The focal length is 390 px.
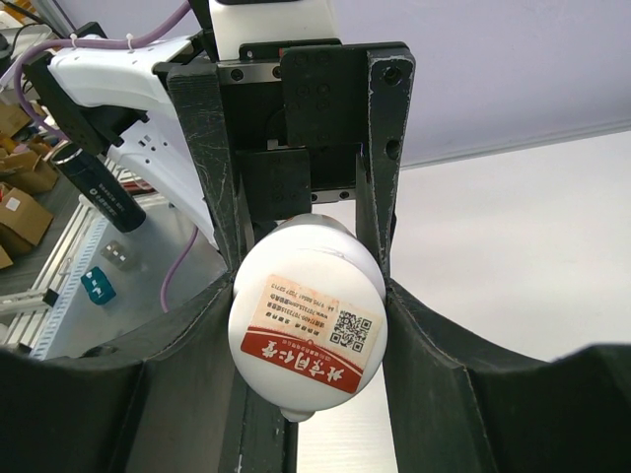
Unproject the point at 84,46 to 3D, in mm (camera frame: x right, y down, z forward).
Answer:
(-239, -194, 392)

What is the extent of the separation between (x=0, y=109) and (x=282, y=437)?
331.0cm

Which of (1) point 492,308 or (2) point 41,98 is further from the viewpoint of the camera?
(1) point 492,308

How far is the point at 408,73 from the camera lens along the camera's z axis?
171 millimetres

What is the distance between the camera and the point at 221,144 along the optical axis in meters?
0.177

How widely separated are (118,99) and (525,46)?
64.7 cm

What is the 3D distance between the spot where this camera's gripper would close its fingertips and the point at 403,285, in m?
0.476

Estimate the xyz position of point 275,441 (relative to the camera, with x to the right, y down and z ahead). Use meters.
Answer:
(-0.054, 0.270, 0.502)

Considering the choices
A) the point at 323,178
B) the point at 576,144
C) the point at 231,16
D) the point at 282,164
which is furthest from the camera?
the point at 576,144

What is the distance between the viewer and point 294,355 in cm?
9.4

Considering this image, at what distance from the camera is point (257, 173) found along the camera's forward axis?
8.37 inches

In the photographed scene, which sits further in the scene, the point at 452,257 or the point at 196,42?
the point at 452,257

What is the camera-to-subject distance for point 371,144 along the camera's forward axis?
0.181 meters

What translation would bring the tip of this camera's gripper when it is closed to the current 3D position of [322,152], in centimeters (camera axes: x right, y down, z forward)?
(0.6, -6.5, 6.8)

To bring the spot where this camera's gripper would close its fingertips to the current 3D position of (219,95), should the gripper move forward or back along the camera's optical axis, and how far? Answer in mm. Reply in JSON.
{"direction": "forward", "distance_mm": 19}

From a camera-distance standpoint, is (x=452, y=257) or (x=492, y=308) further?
(x=452, y=257)

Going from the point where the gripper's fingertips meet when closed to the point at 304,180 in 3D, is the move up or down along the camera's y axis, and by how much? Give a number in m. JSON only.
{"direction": "up", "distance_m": 0.049}

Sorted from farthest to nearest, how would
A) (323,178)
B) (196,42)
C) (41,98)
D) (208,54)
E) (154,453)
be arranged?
1. (41,98)
2. (196,42)
3. (208,54)
4. (323,178)
5. (154,453)

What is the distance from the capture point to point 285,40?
186 mm

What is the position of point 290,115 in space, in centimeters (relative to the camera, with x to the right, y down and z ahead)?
(-1.3, -5.9, 18.9)

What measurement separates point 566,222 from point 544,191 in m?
0.072

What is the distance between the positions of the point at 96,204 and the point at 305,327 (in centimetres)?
83.1

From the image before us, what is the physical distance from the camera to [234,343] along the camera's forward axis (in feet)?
0.318

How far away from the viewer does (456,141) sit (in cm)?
80.9

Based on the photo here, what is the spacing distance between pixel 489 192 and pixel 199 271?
54.5 centimetres

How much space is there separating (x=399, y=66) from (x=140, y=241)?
0.777 metres

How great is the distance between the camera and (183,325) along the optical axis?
0.092 m
